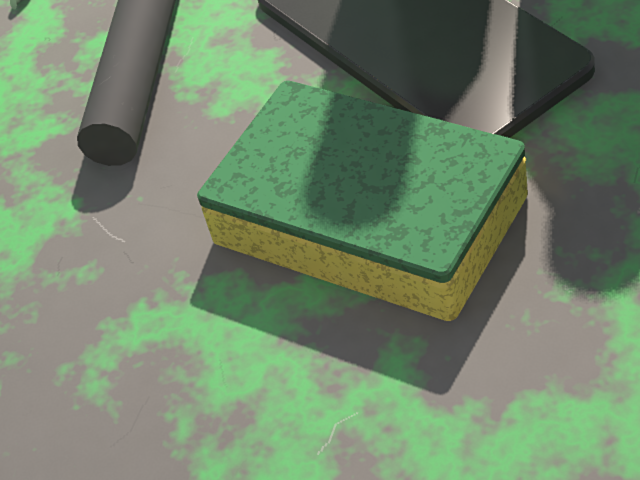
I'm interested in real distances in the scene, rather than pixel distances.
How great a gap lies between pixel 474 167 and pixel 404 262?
0.049 metres

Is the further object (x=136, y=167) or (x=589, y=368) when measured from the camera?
(x=136, y=167)

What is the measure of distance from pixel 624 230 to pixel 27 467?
231 millimetres

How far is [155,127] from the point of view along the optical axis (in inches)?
22.58

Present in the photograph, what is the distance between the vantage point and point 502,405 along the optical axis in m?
0.454

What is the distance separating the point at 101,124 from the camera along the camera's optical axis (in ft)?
1.780

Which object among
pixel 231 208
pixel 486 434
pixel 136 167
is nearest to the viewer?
pixel 486 434

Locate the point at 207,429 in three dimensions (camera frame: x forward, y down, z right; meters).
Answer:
(0.468, 0.066, -0.039)

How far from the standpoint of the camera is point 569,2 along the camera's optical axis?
58.2 centimetres

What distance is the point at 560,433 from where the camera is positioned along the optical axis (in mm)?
443

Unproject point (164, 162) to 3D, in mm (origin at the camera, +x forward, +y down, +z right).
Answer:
(559, -32, -64)

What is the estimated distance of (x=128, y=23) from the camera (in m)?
0.582

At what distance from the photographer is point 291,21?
1.944 feet

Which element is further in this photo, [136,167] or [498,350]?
[136,167]

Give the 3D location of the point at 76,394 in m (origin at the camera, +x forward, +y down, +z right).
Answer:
(0.487, 0.056, -0.088)

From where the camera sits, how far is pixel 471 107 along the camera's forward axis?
1.764ft

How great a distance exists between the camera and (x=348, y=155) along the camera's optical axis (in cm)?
50.3

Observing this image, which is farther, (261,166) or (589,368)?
(261,166)

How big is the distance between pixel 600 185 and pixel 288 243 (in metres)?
0.121

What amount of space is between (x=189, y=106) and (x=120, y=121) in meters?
0.043

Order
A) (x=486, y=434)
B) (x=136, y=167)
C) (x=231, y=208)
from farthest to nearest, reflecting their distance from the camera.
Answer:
1. (x=136, y=167)
2. (x=231, y=208)
3. (x=486, y=434)

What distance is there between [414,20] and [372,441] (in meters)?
0.206

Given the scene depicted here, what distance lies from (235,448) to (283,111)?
0.452 feet
